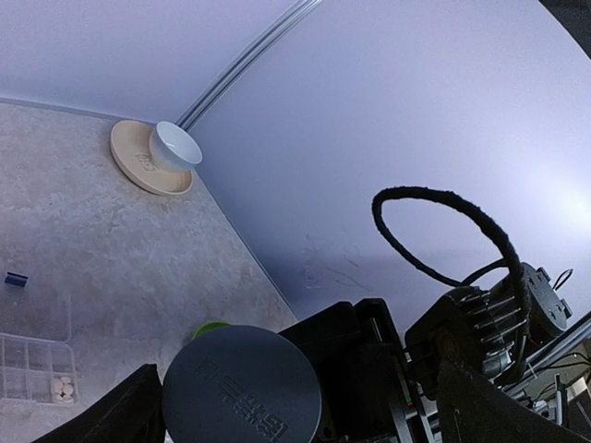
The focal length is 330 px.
- depth reading for the surface at <401, 128>: 25.9 inches
- distance from camera to the saucer at pixel <138, 171>: 22.0 inches
- sensor-to-surface at <396, 289> distance: 27.2 inches
- camera-to-surface at <132, 139> distance: 23.3 inches
